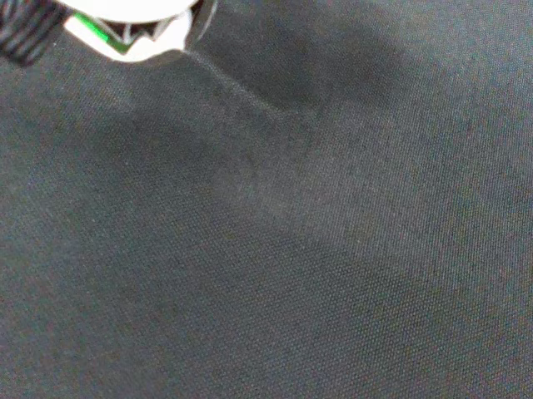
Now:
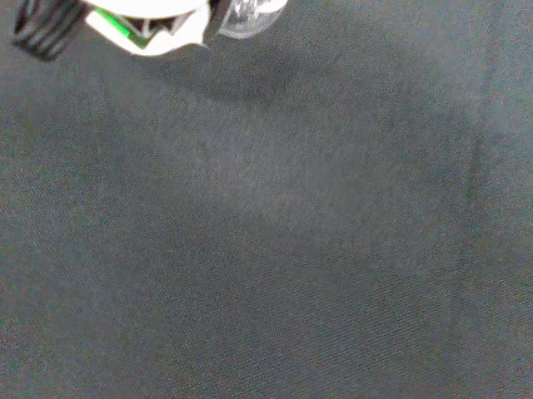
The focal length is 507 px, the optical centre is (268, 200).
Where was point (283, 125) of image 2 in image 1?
[344, 131]
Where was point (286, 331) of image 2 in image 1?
[358, 383]
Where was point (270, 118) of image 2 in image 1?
[328, 122]
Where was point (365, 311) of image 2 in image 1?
[452, 357]
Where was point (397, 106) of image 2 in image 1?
[476, 108]
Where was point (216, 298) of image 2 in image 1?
[272, 340]
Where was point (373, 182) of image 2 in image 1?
[453, 198]
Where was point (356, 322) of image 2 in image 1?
[442, 371]
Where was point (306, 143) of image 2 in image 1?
[372, 151]
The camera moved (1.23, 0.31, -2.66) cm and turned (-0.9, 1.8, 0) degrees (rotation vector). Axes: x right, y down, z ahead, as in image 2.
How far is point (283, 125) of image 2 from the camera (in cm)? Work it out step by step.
Same point in image 1: (344, 131)
Lens distortion: small
Corrected for the turn = (344, 131) rotated by (0.9, -1.8, 0) degrees = (328, 123)
Disparity in x = 328 - 283 = 45 px
Pixels from centre = 328 - 268 = 60 px
Depth = (focal length * move right - pixels from centre * move ahead) / disparity = (507 * 1.23 - 60 * (-2.66)) / 45 = (623.61 - (-159.6)) / 45 = 783.21 / 45 = 17.4 cm
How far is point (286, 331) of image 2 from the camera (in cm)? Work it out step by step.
Same point in image 1: (358, 383)
Lens distortion: small
Corrected for the turn = (358, 383) rotated by (0.9, -1.8, 0) degrees = (341, 373)
Disparity in x = 341 - 286 = 55 px
Pixels from centre = 341 - 268 = 73 px
Depth = (focal length * move right - pixels from centre * move ahead) / disparity = (507 * 1.23 - 73 * (-2.66)) / 55 = (623.61 - (-194.18)) / 55 = 817.79 / 55 = 14.9 cm
